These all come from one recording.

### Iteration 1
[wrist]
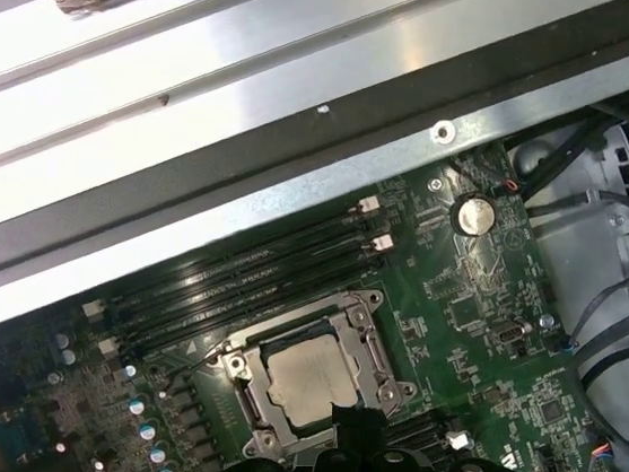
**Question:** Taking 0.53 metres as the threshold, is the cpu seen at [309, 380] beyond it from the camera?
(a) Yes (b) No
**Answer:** (b) No

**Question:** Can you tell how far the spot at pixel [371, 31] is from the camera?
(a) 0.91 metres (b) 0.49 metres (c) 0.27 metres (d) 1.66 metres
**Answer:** (c) 0.27 metres


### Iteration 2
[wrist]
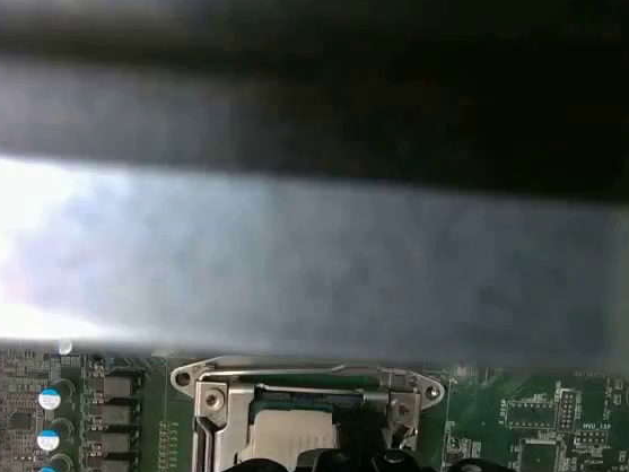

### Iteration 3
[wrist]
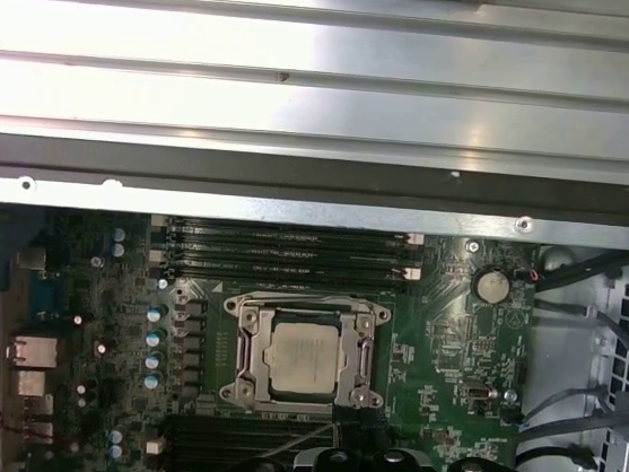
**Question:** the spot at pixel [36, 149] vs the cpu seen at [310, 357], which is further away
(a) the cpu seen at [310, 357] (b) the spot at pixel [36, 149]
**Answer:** (a) the cpu seen at [310, 357]

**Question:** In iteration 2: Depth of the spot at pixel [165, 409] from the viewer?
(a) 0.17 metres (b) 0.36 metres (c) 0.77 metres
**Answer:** (a) 0.17 metres

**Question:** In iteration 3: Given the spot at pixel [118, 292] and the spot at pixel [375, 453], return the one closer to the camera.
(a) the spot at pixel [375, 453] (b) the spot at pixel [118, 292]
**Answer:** (a) the spot at pixel [375, 453]


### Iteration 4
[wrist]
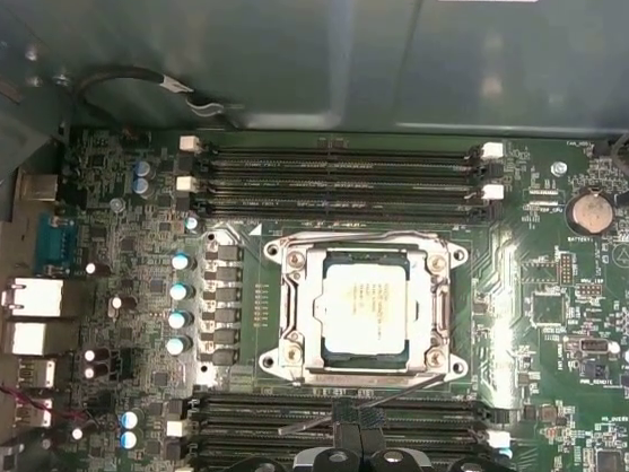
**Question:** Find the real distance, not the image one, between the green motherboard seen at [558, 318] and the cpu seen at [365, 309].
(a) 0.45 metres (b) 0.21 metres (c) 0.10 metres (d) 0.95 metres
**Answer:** (c) 0.10 metres


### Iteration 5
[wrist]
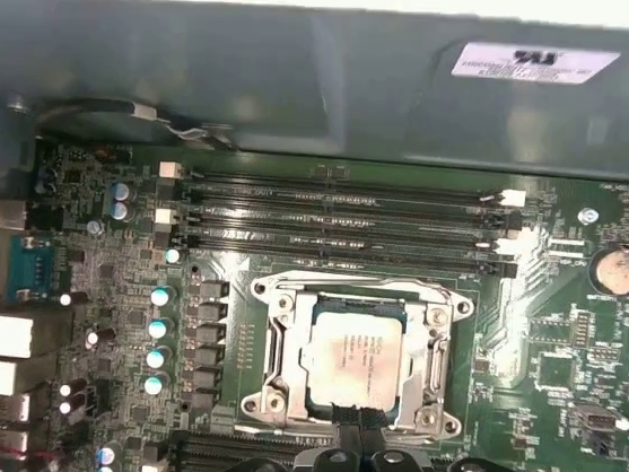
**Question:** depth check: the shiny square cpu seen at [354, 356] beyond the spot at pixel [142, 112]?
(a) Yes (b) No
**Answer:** (a) Yes

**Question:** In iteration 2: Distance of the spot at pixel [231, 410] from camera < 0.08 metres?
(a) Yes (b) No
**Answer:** (b) No

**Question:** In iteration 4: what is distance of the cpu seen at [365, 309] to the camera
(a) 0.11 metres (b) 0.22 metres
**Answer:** (b) 0.22 metres

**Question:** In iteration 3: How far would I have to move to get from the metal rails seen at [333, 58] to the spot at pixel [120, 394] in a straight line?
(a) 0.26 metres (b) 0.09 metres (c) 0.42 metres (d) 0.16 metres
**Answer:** (a) 0.26 metres

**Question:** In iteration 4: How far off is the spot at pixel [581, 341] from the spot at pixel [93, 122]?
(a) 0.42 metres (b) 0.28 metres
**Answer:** (b) 0.28 metres

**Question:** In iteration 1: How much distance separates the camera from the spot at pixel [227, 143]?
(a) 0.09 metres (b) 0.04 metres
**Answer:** (a) 0.09 metres

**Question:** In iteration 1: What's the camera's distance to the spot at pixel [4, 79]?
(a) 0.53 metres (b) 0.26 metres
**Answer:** (b) 0.26 metres

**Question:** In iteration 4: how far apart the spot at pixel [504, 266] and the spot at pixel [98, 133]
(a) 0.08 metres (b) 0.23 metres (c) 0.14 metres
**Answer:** (b) 0.23 metres

